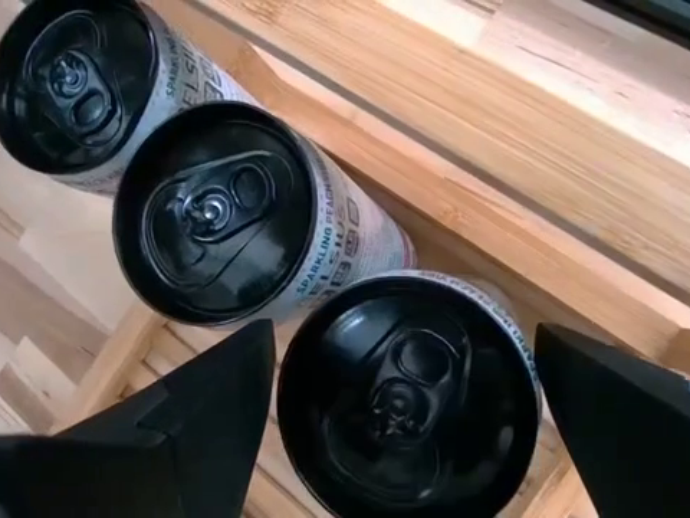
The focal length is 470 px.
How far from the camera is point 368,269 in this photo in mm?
140

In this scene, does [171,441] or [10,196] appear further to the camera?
[10,196]

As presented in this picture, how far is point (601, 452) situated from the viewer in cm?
7.8

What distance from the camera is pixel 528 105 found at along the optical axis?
0.084 m

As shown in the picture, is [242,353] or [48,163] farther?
[48,163]

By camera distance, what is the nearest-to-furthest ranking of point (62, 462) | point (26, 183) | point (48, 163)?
1. point (62, 462)
2. point (48, 163)
3. point (26, 183)

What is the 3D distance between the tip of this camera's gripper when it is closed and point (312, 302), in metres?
0.027

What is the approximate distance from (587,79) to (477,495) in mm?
232

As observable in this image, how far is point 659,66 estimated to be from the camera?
0.753 ft

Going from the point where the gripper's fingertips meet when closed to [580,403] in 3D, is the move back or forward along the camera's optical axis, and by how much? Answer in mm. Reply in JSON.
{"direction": "back", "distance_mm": 24}

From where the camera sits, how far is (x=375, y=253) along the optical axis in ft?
0.486

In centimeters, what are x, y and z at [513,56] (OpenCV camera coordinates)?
(9.4, -11.3, 25.2)

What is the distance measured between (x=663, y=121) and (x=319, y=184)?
21.6 cm

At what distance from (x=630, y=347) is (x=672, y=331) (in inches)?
0.71

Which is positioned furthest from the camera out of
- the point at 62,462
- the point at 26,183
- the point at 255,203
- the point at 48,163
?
the point at 26,183

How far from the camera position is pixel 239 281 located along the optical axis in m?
0.110

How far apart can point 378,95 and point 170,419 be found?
0.068 metres

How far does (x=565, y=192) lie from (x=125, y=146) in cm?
10.6

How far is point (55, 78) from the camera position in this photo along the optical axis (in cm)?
13.0

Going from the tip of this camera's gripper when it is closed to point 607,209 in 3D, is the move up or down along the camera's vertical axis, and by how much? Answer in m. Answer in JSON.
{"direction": "up", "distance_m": 0.027}

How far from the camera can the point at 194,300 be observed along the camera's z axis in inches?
4.40

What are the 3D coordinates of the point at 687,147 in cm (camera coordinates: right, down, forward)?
(17.4, -5.6, 22.3)

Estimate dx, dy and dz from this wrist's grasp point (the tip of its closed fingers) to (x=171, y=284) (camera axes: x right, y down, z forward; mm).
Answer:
(-59, -12, 5)

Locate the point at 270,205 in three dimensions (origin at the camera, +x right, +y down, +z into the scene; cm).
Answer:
(-1.7, -1.2, 10.8)

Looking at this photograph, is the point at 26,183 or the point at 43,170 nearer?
the point at 43,170

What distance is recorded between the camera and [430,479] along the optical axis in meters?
0.090
